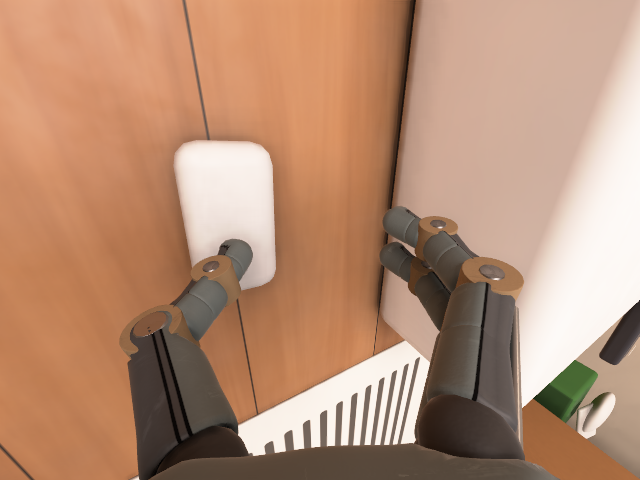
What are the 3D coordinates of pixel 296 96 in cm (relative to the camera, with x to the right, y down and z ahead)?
(-1.4, -8.6, 15.0)

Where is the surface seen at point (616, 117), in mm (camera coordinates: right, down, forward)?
(112, -46, 94)

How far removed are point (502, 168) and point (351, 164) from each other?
3.66 inches

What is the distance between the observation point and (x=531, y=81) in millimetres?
112

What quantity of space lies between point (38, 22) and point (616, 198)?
0.788 feet

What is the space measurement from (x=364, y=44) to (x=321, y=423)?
36.6 centimetres

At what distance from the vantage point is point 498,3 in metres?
0.117

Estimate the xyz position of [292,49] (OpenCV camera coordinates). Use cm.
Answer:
(-1.5, -10.7, 14.0)

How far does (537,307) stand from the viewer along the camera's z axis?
130mm

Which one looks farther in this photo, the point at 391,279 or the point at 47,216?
the point at 391,279

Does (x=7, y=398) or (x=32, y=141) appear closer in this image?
(x=32, y=141)

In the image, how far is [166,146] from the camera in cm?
12.9

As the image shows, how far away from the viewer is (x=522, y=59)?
0.113m

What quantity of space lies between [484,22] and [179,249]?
0.665 ft

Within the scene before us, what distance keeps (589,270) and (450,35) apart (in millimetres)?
141

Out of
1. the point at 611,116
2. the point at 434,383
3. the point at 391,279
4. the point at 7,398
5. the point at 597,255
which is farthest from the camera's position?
the point at 391,279

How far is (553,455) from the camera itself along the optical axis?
497 mm

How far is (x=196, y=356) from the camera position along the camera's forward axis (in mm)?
67

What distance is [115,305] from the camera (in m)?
0.145

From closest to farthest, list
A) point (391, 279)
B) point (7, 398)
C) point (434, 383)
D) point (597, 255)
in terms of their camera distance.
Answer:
1. point (434, 383)
2. point (597, 255)
3. point (7, 398)
4. point (391, 279)

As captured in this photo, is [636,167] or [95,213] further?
[95,213]

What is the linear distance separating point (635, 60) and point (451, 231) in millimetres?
88

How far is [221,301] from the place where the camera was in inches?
3.60
